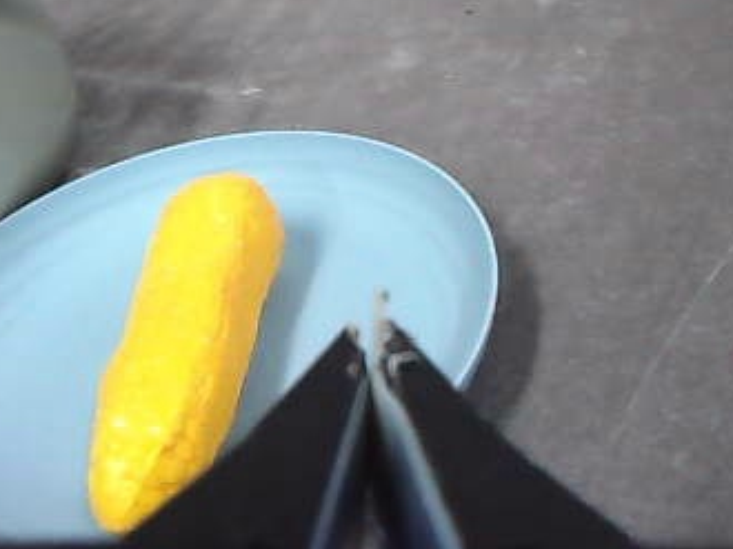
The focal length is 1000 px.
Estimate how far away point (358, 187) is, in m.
0.372
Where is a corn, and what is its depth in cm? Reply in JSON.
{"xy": [174, 372], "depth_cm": 27.2}
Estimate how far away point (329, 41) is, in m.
0.511
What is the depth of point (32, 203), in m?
0.394
